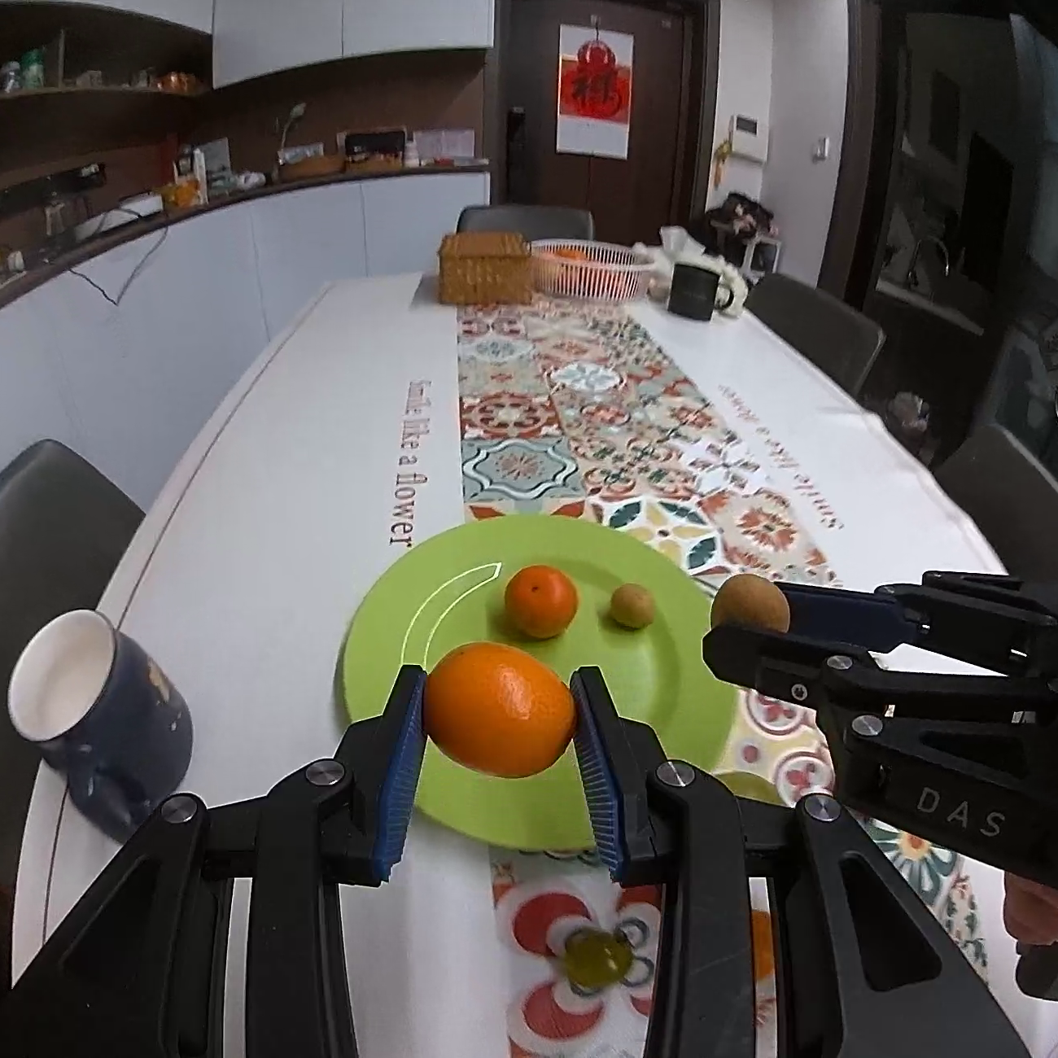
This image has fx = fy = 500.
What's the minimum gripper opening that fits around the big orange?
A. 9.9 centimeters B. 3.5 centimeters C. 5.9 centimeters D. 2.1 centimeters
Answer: B
